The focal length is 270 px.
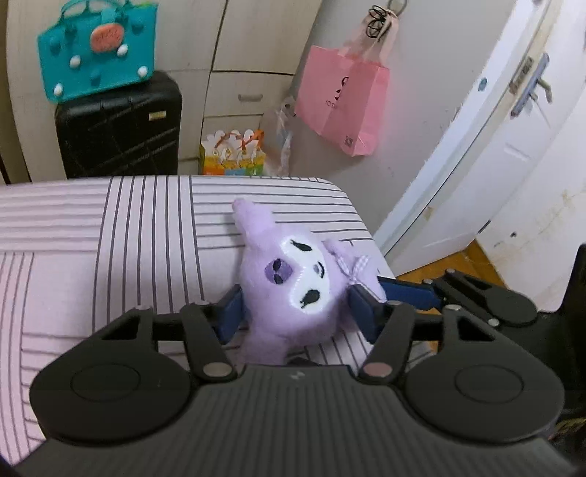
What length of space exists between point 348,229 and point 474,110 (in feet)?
1.740

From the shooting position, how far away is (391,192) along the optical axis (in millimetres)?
711

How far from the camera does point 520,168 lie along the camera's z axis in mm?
841

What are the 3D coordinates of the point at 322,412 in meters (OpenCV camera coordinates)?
(0.005, 0.036, 0.044)

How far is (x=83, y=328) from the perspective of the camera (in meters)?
0.113

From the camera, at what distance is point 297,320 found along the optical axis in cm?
13.8

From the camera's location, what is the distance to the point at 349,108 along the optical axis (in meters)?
0.678

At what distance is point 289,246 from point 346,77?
2.279ft

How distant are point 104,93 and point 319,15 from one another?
77.9 cm

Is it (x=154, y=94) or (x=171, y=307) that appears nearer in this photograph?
(x=171, y=307)

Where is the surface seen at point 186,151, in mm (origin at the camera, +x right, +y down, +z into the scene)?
(-428, -293, 991)

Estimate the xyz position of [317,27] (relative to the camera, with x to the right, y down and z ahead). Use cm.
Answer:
(8.0, -73.2, 81.5)

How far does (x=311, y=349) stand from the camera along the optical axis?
0.513 ft

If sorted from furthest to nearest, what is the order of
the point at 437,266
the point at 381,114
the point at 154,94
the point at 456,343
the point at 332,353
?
the point at 437,266, the point at 381,114, the point at 154,94, the point at 332,353, the point at 456,343

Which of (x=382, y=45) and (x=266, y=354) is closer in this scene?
(x=266, y=354)

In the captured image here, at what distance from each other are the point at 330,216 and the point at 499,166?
2.712 feet

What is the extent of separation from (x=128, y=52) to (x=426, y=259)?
1.339m

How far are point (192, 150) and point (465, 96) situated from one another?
0.948m

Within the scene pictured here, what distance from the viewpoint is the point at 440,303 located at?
0.527 feet

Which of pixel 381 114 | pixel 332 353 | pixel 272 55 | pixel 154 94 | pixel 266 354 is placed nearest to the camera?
pixel 266 354

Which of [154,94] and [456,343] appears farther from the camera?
[154,94]

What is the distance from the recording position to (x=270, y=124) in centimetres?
102.7

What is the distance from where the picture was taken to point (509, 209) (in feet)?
3.739
